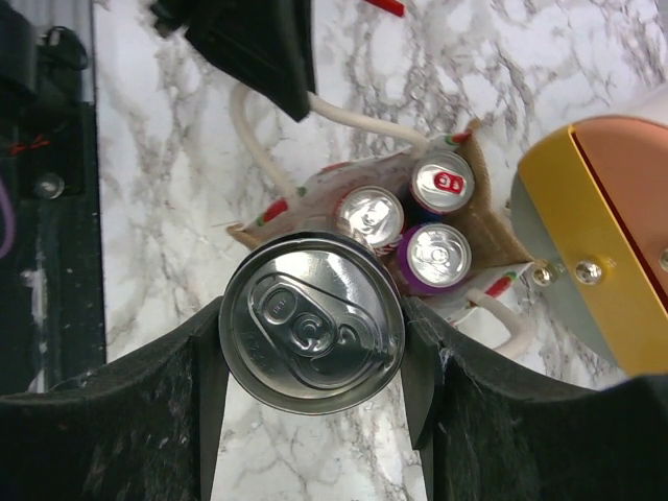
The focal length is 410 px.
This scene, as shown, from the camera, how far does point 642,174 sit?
0.873 ft

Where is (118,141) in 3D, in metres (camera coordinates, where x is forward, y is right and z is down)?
(0.472, -0.252, -0.128)

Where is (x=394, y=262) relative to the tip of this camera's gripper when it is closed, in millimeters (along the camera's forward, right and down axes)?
(239, 61, -9)

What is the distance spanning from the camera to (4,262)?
0.444 meters

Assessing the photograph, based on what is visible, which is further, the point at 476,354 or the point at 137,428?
the point at 476,354

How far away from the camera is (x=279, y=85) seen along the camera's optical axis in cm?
25.3

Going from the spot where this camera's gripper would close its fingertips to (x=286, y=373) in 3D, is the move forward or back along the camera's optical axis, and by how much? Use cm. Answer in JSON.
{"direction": "back", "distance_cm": 2.8}

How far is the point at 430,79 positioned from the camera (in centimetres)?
49.4

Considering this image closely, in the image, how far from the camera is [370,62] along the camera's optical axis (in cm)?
49.4

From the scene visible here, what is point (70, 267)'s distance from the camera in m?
0.451

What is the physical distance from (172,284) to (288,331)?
0.373 m

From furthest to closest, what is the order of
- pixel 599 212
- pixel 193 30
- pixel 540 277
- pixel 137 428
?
pixel 540 277
pixel 599 212
pixel 193 30
pixel 137 428

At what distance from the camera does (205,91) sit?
1.584ft

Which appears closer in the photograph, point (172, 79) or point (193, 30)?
point (193, 30)

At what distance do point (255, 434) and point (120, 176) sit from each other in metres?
0.324

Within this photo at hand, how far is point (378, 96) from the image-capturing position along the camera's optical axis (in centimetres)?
48.9

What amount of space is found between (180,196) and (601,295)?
16.96 inches

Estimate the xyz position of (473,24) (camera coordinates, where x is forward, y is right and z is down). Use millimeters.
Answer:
(506, 171, -283)

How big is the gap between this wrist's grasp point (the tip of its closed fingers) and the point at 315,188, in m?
0.207

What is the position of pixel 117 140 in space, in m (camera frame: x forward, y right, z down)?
(0.472, -0.253, -0.130)

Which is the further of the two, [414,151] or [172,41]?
[172,41]

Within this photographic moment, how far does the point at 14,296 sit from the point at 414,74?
0.520 metres

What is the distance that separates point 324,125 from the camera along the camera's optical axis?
48.2 cm

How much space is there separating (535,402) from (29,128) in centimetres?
56.2

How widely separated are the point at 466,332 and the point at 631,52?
1.351 feet

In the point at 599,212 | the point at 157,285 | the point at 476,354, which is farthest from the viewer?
the point at 157,285

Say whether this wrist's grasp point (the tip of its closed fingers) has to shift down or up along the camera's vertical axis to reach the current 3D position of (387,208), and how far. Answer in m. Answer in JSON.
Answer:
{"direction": "up", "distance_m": 0.056}
